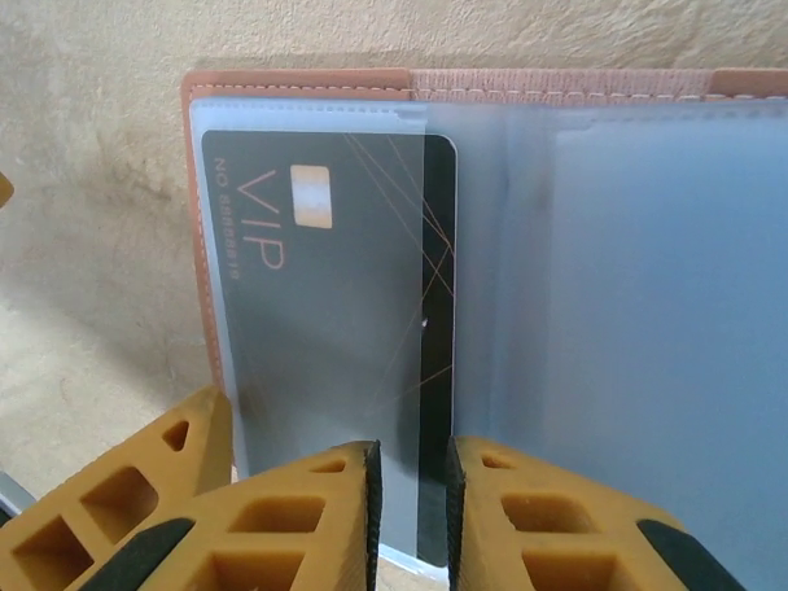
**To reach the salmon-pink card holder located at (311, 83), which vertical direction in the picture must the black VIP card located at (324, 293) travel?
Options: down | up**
up

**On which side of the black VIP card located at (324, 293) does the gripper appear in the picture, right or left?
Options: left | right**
right

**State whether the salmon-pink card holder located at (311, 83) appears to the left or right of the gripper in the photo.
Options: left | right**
left

